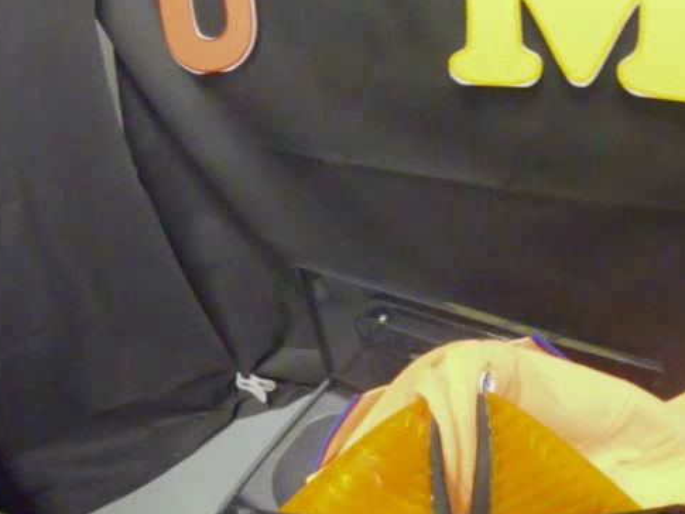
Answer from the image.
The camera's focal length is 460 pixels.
Input: For the log: distance between the surface at (211, 23) and the dark machine at (383, 332)?
A) 1.52m
B) 3.31m
C) 0.70m
D) 0.32m
Output: C)
Input: From where this photo was taken, how far away is the surface at (680, 363)?
A) 2.43m
B) 0.95m
C) 0.59m
D) 1.52m
Output: C)
Input: How far into the scene is the dark machine at (383, 332), counting from the camera?
A) 0.44m
B) 0.28m
C) 0.68m
Output: A)
Input: Where along the depth axis is the surface at (211, 23), counting from the camera?
A) 0.48m
B) 0.71m
Output: B)
Input: Less than 2m between the lens and the surface at (245, 167)?
A) Yes
B) No
Output: A)
Input: Tell me whether the surface at (535, 285) is closer to the camera than the surface at (661, 222).
A) Yes
B) No
Output: B)
Input: distance from camera to the surface at (658, 350)?
A) 4.14m
B) 1.14m
C) 0.60m
D) 2.18m
Output: C)
Input: From the camera's point of view, is the surface at (188, 328) more than 0.7m away?
A) Yes
B) No
Output: A)
